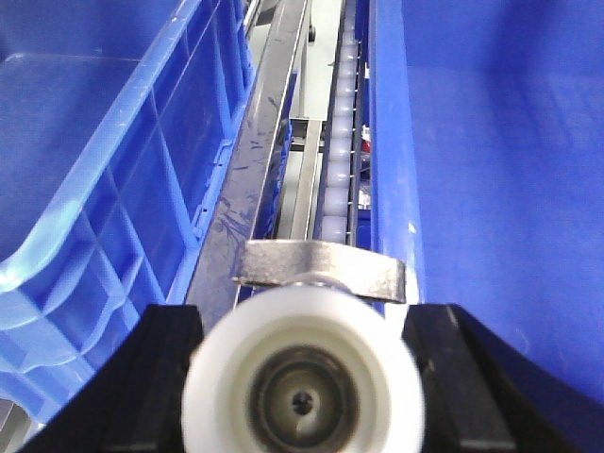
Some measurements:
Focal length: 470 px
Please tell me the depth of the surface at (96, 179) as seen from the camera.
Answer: about 21.0 cm
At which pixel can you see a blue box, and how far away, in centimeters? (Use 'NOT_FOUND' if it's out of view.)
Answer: (491, 142), 45.4 cm
